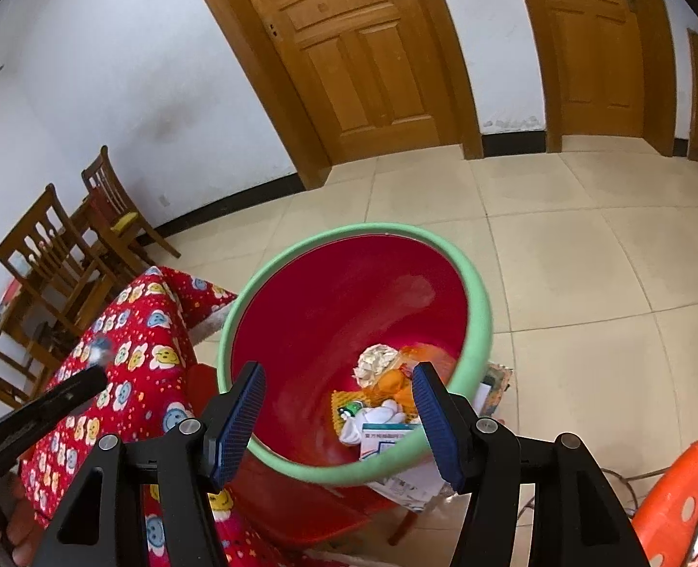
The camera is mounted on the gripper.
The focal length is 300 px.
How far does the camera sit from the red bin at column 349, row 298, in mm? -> I'd estimate 371 mm.
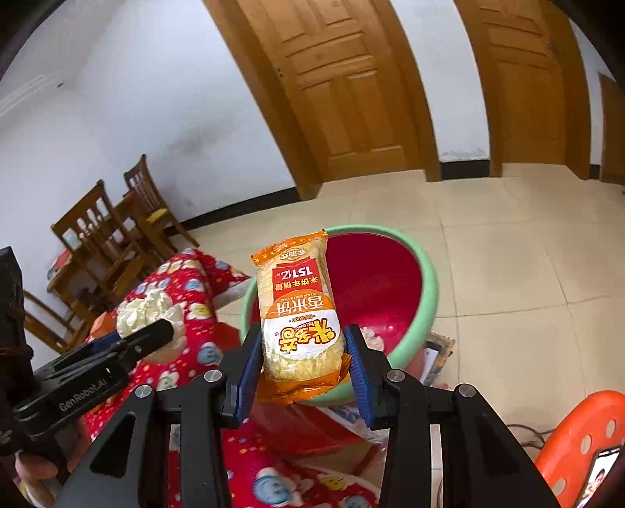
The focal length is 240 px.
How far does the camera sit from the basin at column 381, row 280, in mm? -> I'd estimate 384 mm.
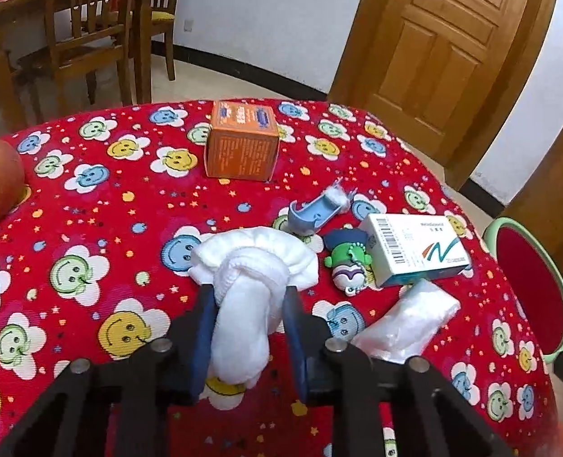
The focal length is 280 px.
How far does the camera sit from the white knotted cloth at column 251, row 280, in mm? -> I'd estimate 111 mm.
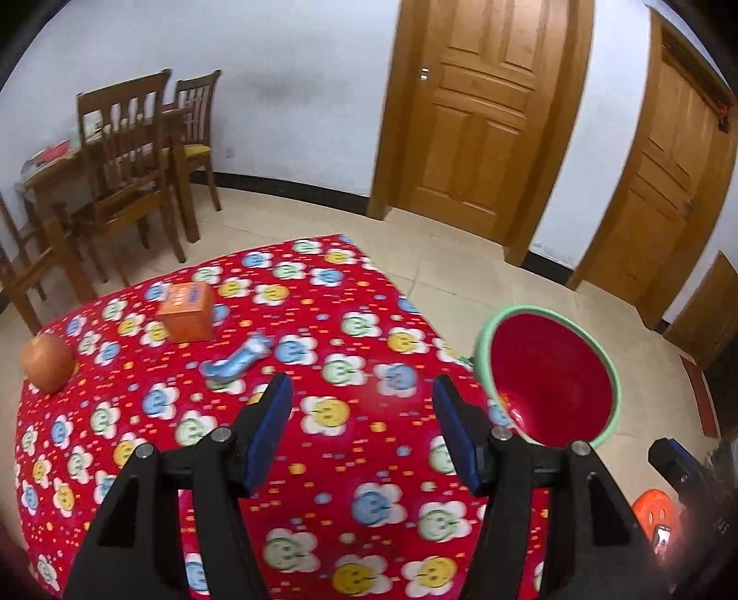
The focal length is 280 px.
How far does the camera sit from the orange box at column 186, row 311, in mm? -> I'd estimate 224 mm.
